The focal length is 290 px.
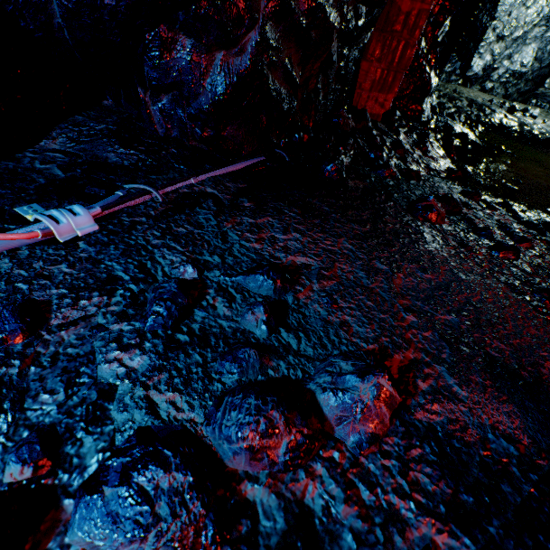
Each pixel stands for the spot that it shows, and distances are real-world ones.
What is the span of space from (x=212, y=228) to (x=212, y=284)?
468 millimetres

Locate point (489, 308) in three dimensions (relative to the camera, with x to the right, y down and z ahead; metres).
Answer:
(1.15, 0.18, 1.57)

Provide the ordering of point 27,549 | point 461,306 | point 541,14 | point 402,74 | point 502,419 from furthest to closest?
1. point 541,14
2. point 402,74
3. point 461,306
4. point 502,419
5. point 27,549

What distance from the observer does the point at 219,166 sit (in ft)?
7.23

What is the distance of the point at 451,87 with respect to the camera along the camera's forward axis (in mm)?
8614

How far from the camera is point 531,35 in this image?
8842 mm

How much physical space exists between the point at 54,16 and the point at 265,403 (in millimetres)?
2384

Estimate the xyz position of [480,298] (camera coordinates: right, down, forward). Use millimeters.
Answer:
(1139, 128, 1619)

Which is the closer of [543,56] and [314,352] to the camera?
[314,352]

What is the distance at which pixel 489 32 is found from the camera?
850 cm

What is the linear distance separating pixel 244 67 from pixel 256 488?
236 cm

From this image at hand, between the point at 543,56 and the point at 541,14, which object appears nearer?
the point at 541,14

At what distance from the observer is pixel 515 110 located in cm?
764

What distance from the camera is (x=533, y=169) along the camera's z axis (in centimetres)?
485

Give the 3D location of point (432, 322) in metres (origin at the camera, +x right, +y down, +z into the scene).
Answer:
(0.76, 0.23, 1.41)

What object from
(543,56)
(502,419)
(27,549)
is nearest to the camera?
(27,549)

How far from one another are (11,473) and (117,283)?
686 millimetres

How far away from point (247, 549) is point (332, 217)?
1.77 metres

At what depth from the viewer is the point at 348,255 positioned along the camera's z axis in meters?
1.72

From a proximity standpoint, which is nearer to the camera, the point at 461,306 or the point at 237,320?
the point at 237,320

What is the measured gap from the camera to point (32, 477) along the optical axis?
2.35 feet

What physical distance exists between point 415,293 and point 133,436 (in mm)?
1427

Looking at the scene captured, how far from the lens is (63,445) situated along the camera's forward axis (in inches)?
30.6
